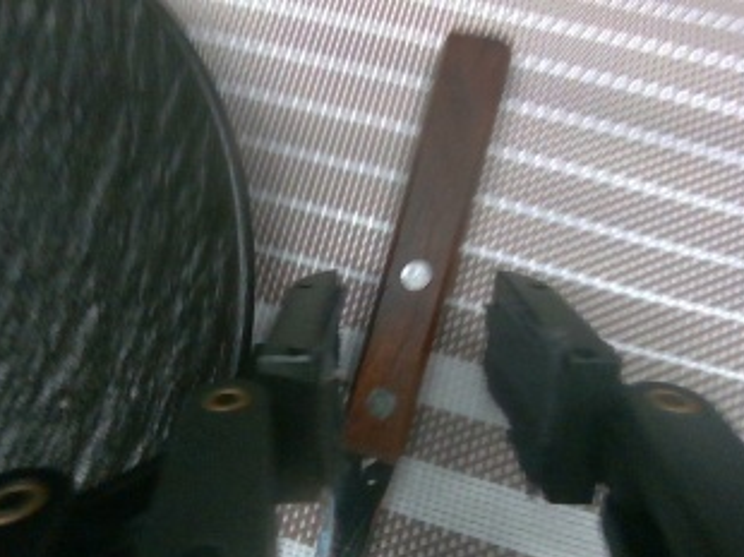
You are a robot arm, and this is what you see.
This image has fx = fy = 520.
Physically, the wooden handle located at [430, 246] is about 9.6 centimeters in length.
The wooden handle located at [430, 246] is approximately 1.4 centimeters in width.
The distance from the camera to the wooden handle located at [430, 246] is 11.0 centimeters.
